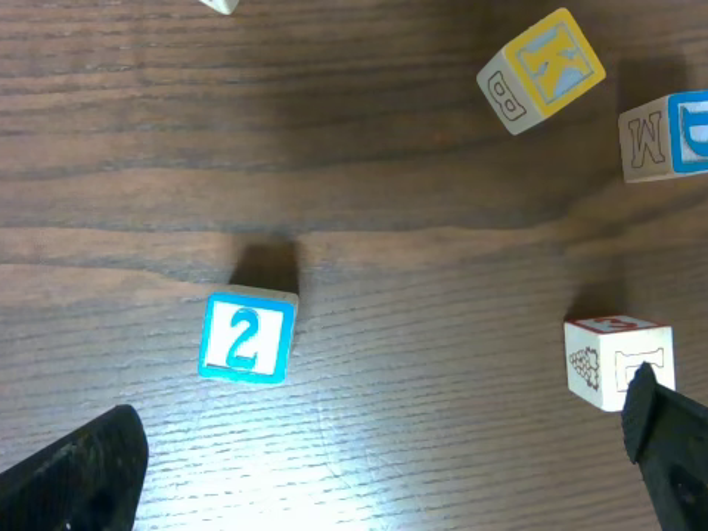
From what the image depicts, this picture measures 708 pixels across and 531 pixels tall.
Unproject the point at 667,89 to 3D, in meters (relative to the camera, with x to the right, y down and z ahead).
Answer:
(0.138, -0.078, 0.203)

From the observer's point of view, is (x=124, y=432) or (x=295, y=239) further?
(x=295, y=239)

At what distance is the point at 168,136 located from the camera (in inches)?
7.46

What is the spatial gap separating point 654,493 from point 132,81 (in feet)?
0.680

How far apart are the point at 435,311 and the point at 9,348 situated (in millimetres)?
168

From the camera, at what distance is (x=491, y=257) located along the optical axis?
20.1 centimetres

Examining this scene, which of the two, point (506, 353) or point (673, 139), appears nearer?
point (673, 139)

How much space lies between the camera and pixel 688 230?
207 mm

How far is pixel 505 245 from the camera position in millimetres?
201

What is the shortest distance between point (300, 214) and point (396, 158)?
0.045 metres

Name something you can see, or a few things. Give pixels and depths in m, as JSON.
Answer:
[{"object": "pale cube", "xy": [615, 359], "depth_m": 0.175}]

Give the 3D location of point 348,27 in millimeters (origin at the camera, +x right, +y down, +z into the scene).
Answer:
(-2, -96, 192)

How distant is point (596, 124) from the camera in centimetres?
20.1

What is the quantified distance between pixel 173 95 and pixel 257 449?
0.478ft

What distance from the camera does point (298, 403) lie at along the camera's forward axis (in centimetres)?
19.8

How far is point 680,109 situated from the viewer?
17.2 centimetres

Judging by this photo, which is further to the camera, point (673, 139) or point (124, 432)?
point (673, 139)

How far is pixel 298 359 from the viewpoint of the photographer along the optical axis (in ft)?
0.648
